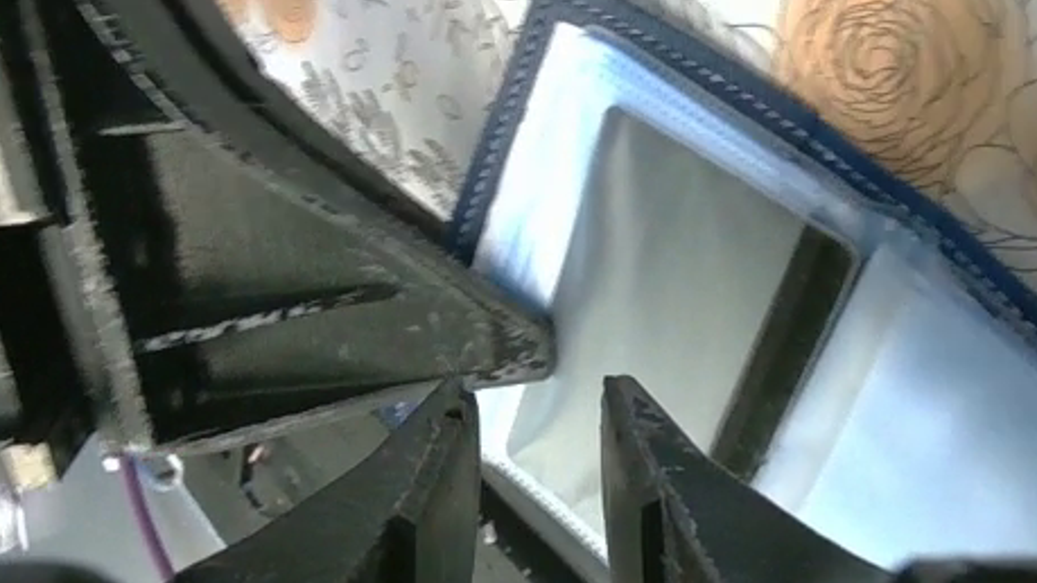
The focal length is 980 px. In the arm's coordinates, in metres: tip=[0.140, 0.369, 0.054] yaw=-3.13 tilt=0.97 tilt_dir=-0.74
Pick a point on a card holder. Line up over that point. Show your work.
Card holder: pixel (744, 272)
Where the gripper would land: (695, 341)
Error right in the picture: about 0.010 m
Error up in the picture: about 0.015 m
Picture right, in the arm's axes = (cos(yaw), sin(yaw)) = (cos(-3.13), sin(-3.13)) = (-1.000, -0.012)
Picture up, in the arm's axes = (-sin(yaw), cos(yaw)) = (0.012, -1.000)
Move = error right * picture right + error up * picture up = 0.010 * (-1.000, -0.012) + 0.015 * (0.012, -1.000) = (-0.010, -0.015) m
Goal = tip + move = (0.140, 0.369) + (-0.010, -0.015) = (0.130, 0.354) m
Length of the move = sqrt((-0.010)^2 + (-0.015)^2) = 0.018 m
Lined up to begin with (within 0.02 m)? 0.018 < 0.02, so yes
